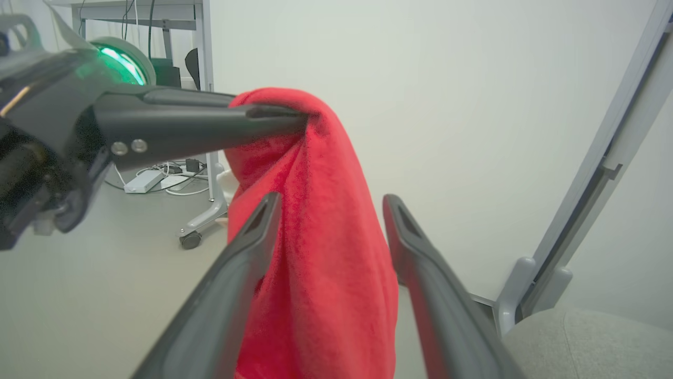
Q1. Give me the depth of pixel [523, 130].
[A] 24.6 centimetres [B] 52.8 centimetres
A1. B

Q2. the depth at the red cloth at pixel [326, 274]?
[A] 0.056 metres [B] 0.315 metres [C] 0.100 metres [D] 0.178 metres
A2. C

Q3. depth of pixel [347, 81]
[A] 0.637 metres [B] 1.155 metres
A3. A

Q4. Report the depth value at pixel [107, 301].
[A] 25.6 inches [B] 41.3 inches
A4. A

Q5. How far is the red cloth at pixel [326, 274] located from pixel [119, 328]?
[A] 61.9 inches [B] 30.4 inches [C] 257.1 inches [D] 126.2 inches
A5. B

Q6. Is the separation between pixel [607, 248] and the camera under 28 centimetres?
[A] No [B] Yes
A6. A

